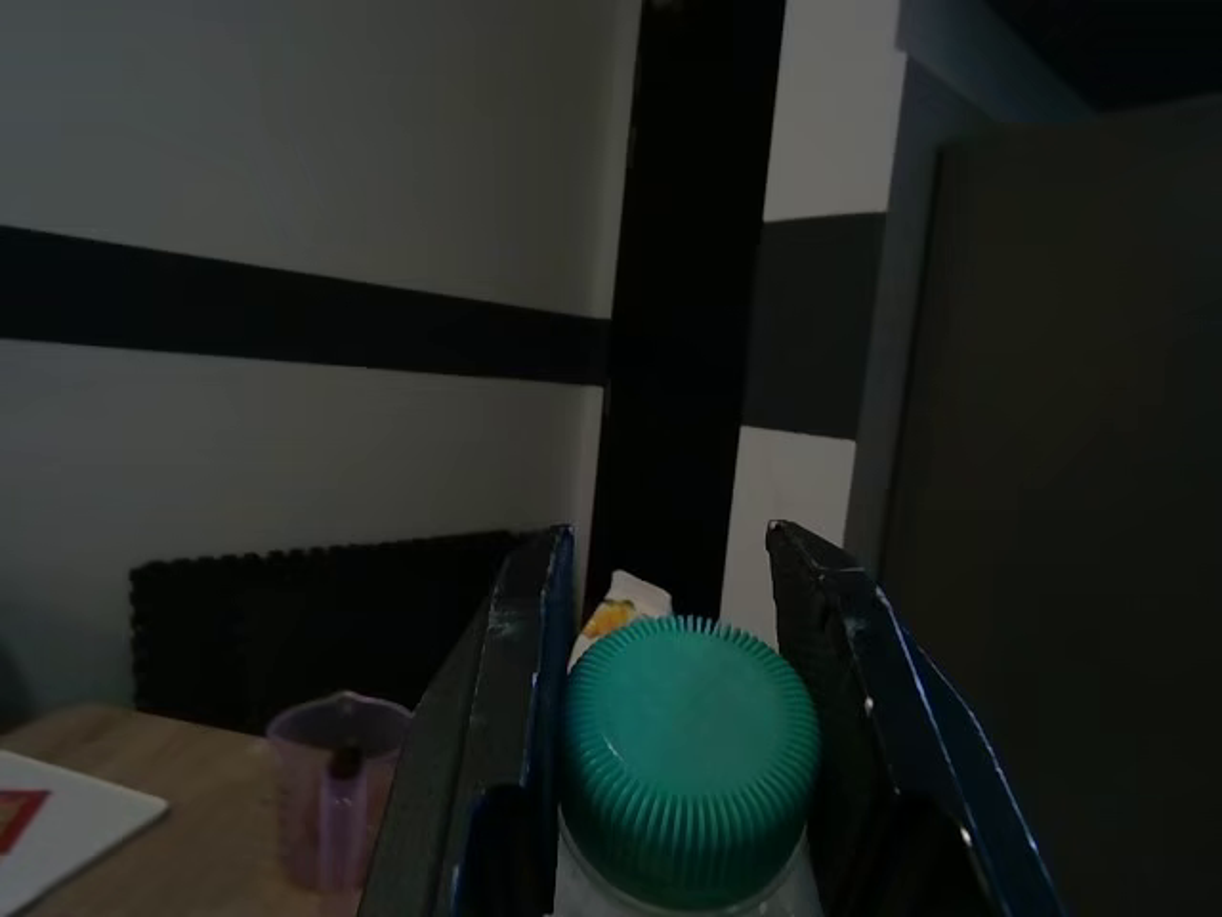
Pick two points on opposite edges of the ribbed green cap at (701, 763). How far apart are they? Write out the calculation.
Actual span ≈ 2.5 cm
Endpoints: (562, 763), (816, 763)
Span in pixels = 816 - 562 = 254 px
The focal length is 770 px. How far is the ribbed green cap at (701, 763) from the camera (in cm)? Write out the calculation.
Depth = focal length * actual span / span in pixels = 770 * 2.5 / 254 = 7.6 cm
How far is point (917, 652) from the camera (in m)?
0.077
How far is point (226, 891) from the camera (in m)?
0.495
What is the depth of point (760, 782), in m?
0.072
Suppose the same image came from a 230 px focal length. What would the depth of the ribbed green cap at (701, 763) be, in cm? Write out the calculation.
Depth = focal length * actual span / span in pixels = 230 * 2.5 / 254 = 2.3 cm
